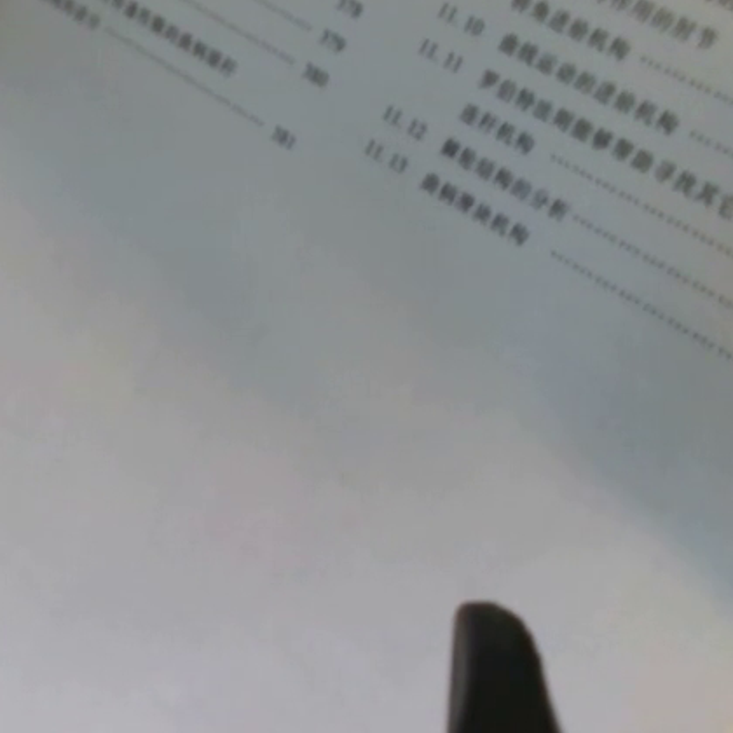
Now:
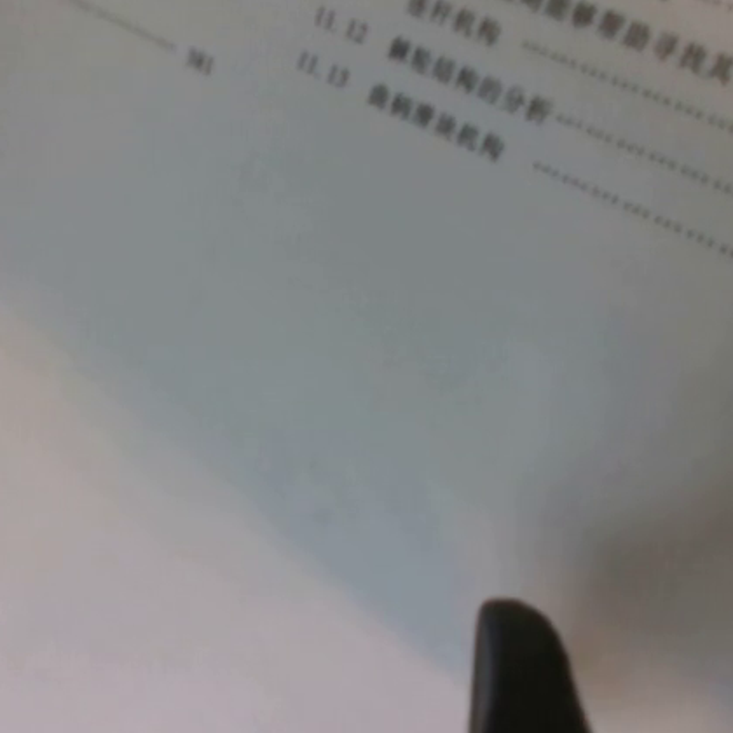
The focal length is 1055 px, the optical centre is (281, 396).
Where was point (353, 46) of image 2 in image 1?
[413, 140]
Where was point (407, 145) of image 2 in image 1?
[449, 225]
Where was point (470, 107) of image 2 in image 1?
[504, 200]
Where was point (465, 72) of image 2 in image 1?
[502, 173]
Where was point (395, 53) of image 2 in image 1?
[446, 150]
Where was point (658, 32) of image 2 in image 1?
[660, 160]
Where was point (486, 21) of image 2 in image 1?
[523, 135]
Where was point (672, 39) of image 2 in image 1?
[670, 166]
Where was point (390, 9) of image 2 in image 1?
[446, 115]
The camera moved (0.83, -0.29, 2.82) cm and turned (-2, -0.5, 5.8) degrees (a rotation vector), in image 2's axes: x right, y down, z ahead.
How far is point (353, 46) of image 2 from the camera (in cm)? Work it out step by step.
Same point in image 1: (413, 140)
Lens distortion: small
With the camera's turn undone = (413, 140) rotated by (2, 0.5, -5.8) degrees = (395, 88)
Disparity in x = 395 - 353 = 42 px
Pixels from centre = 395 - 281 = 114 px
Depth = (focal length × move right - pixels from centre × move ahead) / disparity = (1055 × 0.83 - 114 × 2.82) / 42 = (875.65 - 321.48) / 42 = 554.17 / 42 = 13.2 cm
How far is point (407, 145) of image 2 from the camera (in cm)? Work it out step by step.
Same point in image 1: (449, 225)
Lens distortion: small
With the camera's turn undone = (449, 225) rotated by (2, 0.5, -5.8) degrees = (439, 170)
Disparity in x = 439 - 407 = 32 px
Pixels from centre = 439 - 281 = 158 px
Depth = (focal length × move right - pixels from centre × move ahead) / disparity = (1055 × 0.83 - 158 × 2.82) / 32 = (875.65 - 445.56) / 32 = 430.09 / 32 = 13.4 cm
